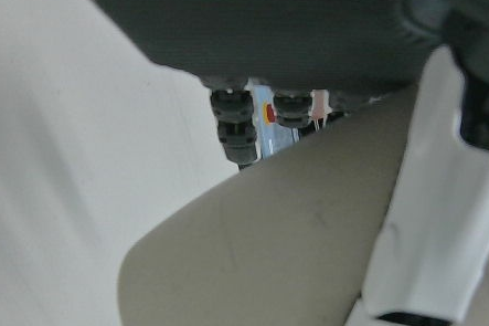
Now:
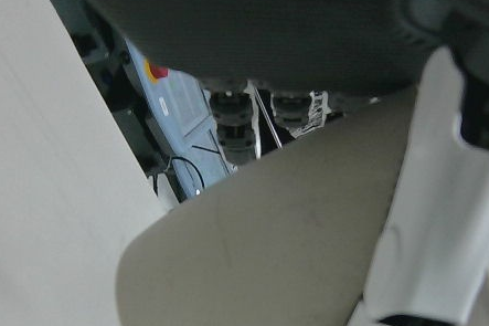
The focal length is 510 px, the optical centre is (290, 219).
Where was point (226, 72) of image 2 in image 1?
on the gripper
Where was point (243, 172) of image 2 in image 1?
moved
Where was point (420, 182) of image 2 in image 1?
moved
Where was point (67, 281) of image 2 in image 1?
[164, 157]
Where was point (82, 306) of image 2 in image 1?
[172, 188]
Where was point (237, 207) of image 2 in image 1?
moved
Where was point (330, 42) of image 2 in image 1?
on the gripper
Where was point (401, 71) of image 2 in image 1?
on the gripper
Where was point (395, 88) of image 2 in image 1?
on the gripper
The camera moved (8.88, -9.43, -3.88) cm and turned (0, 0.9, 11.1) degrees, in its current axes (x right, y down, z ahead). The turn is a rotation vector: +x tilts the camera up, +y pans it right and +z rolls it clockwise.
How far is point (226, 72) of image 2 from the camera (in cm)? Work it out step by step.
Same point in image 1: it moves with the camera, so can't triangulate
Estimated depth ≈ 11.3 cm
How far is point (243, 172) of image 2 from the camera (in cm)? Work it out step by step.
Same point in image 1: it moved, so can't triangulate
Estimated depth ≈ 15.4 cm
